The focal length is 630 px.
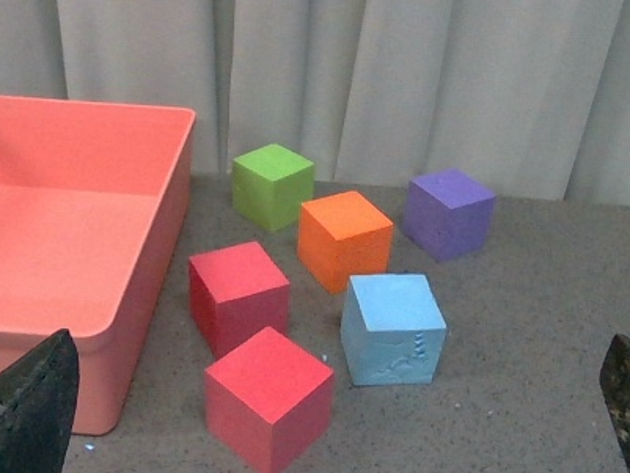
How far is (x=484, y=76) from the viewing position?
662mm

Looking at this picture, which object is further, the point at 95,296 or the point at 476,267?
the point at 476,267

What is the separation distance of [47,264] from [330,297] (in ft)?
0.84

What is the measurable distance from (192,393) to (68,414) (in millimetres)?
363

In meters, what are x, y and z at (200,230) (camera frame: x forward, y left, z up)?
(0.622, 0.115, 0.006)

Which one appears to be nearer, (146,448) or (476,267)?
(146,448)

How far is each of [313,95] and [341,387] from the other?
0.35 m

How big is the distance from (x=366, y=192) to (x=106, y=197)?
0.941 feet

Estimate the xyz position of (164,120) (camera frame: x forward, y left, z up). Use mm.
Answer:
(615, 150, 115)

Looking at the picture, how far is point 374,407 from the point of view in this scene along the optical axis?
0.45m

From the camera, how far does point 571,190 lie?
0.75 meters

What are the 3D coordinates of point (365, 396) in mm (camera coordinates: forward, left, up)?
(456, -36, -116)

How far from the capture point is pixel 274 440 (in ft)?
1.21

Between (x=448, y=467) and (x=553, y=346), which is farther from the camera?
(x=553, y=346)

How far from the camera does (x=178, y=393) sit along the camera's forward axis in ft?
1.45

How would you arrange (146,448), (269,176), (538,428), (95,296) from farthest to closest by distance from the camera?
(269,176)
(95,296)
(538,428)
(146,448)

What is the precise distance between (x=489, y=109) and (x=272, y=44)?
0.24 m

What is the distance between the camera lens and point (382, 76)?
0.65 metres

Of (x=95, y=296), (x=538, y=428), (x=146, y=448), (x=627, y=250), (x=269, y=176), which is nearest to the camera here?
(x=146, y=448)

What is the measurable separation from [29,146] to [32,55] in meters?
0.11

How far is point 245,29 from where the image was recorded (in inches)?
24.34

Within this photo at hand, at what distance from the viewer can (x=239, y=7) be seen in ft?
1.98

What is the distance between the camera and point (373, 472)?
402 millimetres
